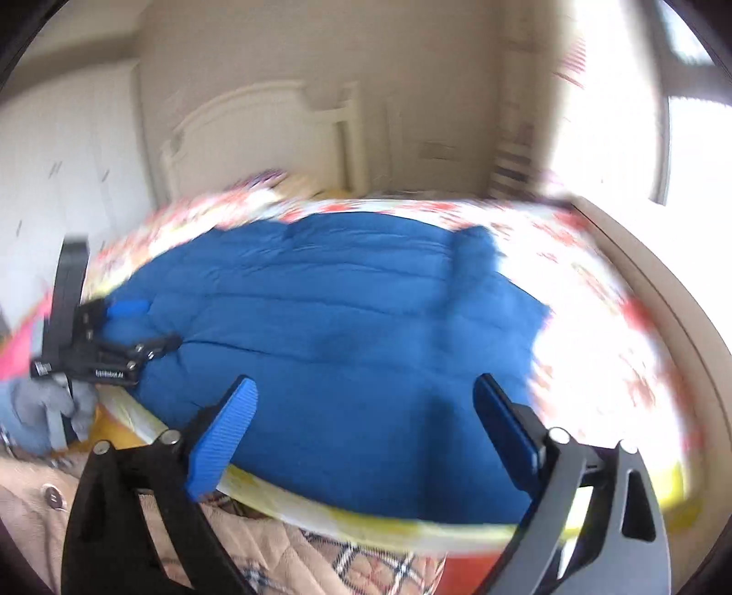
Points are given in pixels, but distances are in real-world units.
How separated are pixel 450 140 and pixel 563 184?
0.77 metres

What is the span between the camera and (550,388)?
17.5cm

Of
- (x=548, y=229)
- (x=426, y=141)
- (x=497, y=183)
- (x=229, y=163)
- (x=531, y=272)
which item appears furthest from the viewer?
(x=229, y=163)

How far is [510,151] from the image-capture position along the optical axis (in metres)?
0.79

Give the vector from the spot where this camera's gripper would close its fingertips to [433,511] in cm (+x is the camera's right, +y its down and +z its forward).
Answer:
(3.2, 6.6, -2.4)

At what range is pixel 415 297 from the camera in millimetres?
220

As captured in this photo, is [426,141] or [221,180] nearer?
[426,141]

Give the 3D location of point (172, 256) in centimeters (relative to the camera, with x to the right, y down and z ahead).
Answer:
(-28.8, -6.6, 34.3)

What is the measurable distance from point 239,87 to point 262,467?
5.882 feet

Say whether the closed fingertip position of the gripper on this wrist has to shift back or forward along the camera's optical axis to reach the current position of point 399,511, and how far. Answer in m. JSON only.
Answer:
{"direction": "back", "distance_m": 0.021}

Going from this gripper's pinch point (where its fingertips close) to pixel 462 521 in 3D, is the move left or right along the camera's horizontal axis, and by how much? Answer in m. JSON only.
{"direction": "right", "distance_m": 0.046}

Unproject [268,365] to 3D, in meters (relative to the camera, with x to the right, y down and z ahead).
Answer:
(-0.066, 0.044, 0.180)

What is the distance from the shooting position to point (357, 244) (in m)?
0.29

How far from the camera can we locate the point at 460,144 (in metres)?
1.07

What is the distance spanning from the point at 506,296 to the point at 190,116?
203.1 cm

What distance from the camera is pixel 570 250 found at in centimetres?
35.3

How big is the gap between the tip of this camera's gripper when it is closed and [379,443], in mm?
39

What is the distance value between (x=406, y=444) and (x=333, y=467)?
0.04 metres

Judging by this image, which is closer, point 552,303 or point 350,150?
point 552,303

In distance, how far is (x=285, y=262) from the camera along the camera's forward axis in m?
0.28

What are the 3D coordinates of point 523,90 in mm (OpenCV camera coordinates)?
(530, -706, 633)

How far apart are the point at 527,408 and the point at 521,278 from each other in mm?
267

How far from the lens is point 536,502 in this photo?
0.04m

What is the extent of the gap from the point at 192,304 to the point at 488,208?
55.7cm

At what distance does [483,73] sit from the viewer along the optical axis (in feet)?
2.74

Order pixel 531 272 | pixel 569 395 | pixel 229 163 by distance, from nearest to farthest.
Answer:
1. pixel 569 395
2. pixel 531 272
3. pixel 229 163
